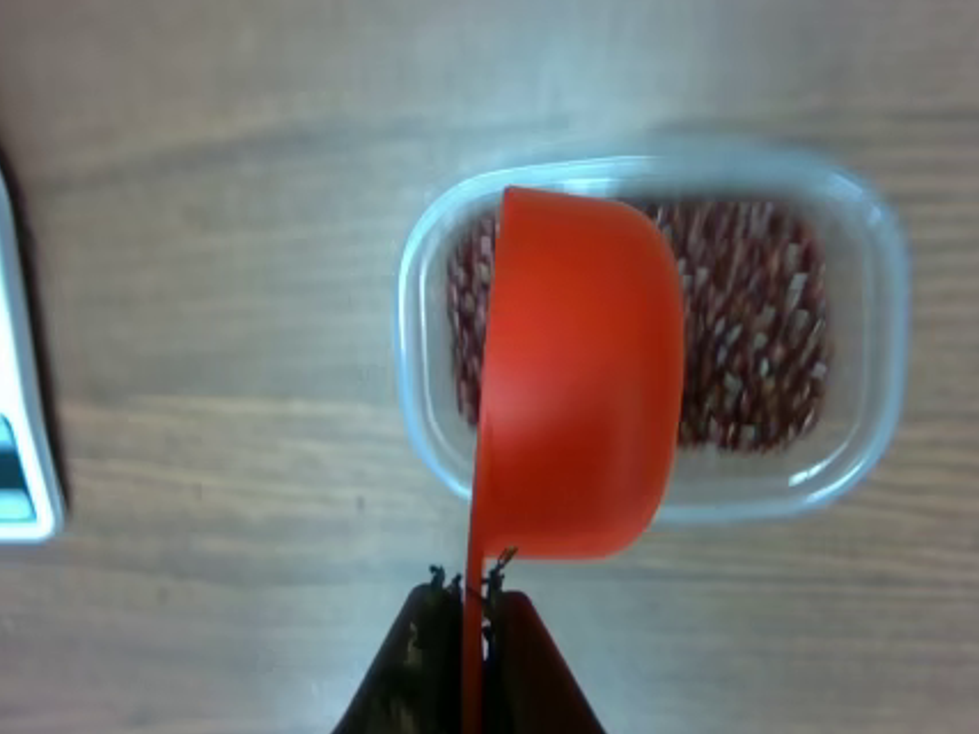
If you guide a person facing the camera toward the bowl at (727, 487) by clock directions, with 12 straight ahead, is it closer to 3 o'clock or 9 o'clock? Format: JSON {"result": "9 o'clock"}
Is a rightward sweep from the image centre the one that risks meeting the bowl at (727, 487)? Format: JSON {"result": "yes"}
